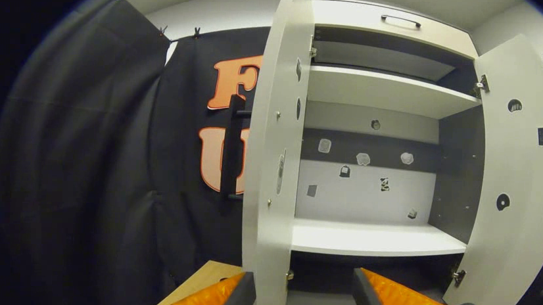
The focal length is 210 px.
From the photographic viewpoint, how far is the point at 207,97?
1078mm

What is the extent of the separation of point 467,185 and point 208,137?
106.0cm

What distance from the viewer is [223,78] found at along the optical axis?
42.71 inches

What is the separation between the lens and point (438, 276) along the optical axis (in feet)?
1.135

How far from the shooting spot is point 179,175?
40.34 inches

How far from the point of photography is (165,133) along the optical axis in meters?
1.085

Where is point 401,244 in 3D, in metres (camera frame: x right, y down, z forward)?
(0.281, 0.224, 0.351)

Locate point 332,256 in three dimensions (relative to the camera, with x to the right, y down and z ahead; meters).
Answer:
(0.181, 0.361, 0.554)

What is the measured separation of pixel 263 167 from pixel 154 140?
1133mm

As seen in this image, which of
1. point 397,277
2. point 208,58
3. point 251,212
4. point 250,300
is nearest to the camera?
point 250,300

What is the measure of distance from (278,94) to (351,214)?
0.527 metres

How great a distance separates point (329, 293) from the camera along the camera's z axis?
15.34 inches

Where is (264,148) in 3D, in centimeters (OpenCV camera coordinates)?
(-0.6, -0.4, 17.3)

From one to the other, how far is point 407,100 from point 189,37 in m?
1.453

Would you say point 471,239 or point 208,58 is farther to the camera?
point 208,58

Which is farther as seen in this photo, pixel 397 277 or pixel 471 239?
pixel 397 277

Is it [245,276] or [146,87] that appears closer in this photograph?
[245,276]

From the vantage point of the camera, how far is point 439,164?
520 mm

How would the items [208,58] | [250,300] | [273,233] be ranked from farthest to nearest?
[208,58], [273,233], [250,300]

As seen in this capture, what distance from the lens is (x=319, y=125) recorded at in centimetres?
64.1

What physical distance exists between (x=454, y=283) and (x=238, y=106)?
0.610m

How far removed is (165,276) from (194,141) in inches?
34.58

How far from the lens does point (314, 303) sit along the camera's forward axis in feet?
1.157
